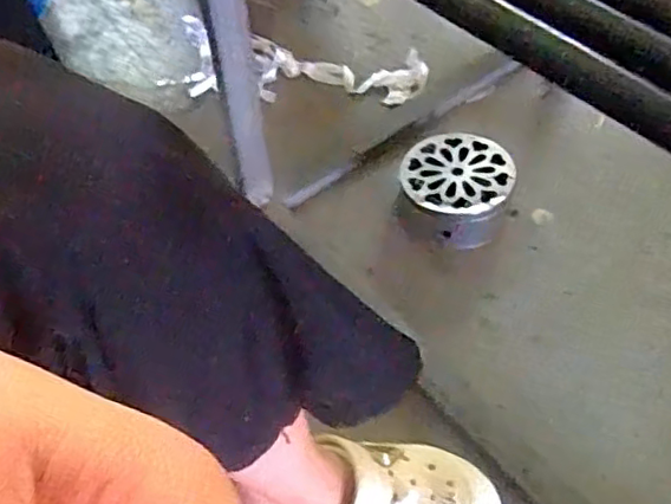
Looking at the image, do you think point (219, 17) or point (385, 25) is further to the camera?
point (385, 25)

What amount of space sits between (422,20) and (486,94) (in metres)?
0.16

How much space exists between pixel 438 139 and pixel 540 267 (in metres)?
0.20

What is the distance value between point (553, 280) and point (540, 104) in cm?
26.8

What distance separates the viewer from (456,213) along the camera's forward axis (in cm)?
79.3

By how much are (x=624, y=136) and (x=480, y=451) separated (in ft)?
1.52

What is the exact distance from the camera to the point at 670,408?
72.0 cm

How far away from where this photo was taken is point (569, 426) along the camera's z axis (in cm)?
70.5

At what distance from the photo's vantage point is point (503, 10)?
0.828 feet

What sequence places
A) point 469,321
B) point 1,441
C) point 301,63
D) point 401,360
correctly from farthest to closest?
point 301,63
point 469,321
point 401,360
point 1,441

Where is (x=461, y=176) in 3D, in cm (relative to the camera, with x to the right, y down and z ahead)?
(14.9, -8.9, 82.9)

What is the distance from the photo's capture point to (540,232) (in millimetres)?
851

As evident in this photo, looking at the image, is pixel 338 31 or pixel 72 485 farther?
pixel 338 31

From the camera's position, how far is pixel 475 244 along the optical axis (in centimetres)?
83.1

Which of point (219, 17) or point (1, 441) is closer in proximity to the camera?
point (1, 441)

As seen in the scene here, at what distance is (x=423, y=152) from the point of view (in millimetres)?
856

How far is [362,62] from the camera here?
41.39 inches

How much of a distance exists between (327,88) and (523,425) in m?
0.56

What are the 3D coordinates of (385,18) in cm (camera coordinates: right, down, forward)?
(7.8, -36.0, 108.4)

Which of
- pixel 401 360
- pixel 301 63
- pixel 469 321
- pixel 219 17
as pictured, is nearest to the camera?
pixel 401 360

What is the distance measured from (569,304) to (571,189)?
6.26 inches

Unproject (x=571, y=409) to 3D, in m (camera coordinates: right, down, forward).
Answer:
(0.242, 0.162, 0.717)

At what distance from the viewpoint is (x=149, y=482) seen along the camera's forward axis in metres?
0.12
